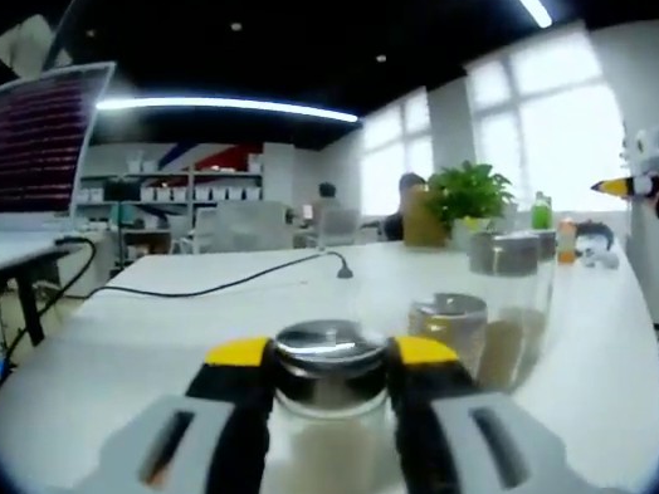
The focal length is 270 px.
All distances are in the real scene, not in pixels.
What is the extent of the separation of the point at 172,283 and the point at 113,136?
522.1cm

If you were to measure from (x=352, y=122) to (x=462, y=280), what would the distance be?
4.681m

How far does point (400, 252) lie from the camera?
987 mm

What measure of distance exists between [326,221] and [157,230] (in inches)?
128.96

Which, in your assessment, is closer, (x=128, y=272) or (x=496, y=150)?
(x=128, y=272)

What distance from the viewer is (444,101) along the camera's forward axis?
2.649 meters

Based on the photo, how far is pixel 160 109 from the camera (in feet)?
11.040

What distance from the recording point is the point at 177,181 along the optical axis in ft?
14.035

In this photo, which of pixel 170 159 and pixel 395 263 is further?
pixel 170 159

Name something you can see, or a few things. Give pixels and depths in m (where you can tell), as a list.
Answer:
- potted plant [468, 196]: 0.878 m
- black cable [227, 287]
- white table [175, 328]: 0.275 m
- seasoning bottle [330, 397]: 0.088 m

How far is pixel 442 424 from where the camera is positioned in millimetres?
54

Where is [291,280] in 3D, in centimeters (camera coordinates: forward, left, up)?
(56.1, 8.3, -7.4)

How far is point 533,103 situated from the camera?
1.656 metres

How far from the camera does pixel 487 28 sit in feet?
5.315

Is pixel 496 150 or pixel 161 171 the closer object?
pixel 496 150

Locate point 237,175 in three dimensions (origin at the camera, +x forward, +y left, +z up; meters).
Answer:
(4.673, 1.774, 1.341)

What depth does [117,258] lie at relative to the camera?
2.977 meters

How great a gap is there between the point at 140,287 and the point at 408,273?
59.6cm
